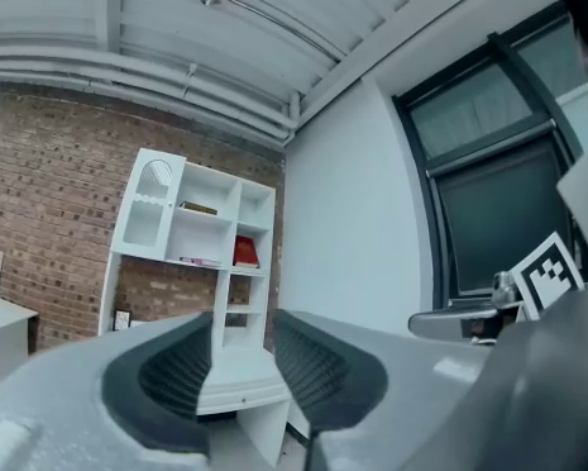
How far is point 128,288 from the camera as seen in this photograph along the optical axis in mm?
955

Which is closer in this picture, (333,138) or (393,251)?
(393,251)

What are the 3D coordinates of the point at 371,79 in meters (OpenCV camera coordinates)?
(0.643, -1.141, 1.180)

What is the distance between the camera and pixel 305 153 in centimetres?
174.6

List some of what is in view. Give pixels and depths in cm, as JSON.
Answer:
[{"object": "cabinet door", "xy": [152, 207], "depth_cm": 87.1}]

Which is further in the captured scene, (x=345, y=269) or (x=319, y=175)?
(x=319, y=175)

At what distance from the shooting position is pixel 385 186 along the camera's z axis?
3.598 ft

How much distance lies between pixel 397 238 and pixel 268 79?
1667 mm

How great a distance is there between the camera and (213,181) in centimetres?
128.2

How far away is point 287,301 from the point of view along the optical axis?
1610mm

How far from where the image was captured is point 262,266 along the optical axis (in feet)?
4.44

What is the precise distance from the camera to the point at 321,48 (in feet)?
3.85

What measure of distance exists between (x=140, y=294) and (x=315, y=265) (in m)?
1.26

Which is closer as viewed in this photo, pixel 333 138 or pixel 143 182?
pixel 143 182

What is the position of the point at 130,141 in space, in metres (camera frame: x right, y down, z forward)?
(-1.233, -0.729, 1.026)

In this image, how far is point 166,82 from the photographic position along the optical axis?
0.98 m

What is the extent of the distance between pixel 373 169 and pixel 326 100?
2.743ft

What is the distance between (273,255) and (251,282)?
0.37m
